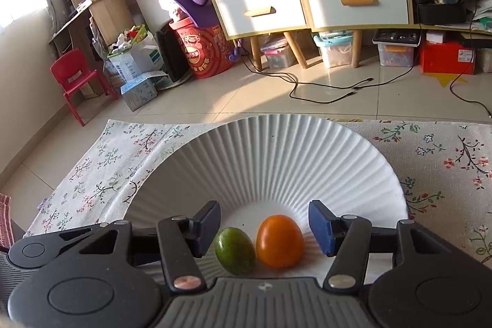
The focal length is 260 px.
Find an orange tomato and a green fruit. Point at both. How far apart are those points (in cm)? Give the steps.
Orange tomato: pixel (279, 237), depth ≈ 15.6 cm
Green fruit: pixel (234, 248), depth ≈ 16.0 cm
Gap in the image plane ≈ 3.0 cm
Depth gap = 16.0 - 15.6 = 0.4 cm
Total distance = sqrt(gap in the image plane^2 + depth gap^2) = sqrt(3.0^2 + 0.4^2) = 3.0 cm
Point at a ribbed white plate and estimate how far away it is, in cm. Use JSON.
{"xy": [267, 165], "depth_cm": 22.0}
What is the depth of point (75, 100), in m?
1.887
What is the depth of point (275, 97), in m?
0.967
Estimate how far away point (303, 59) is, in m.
1.046
